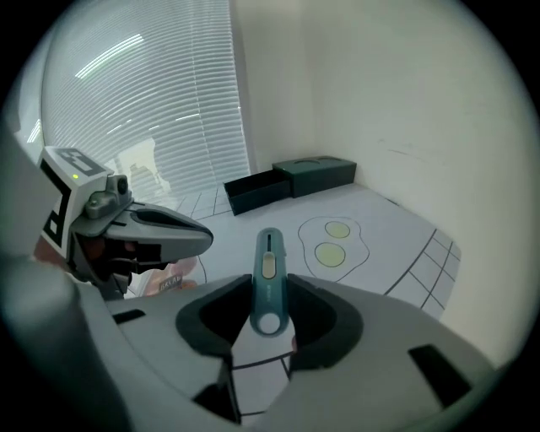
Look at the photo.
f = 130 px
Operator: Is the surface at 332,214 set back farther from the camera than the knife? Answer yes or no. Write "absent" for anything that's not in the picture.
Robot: Yes
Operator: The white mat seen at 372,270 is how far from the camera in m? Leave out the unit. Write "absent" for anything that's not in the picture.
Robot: 0.139
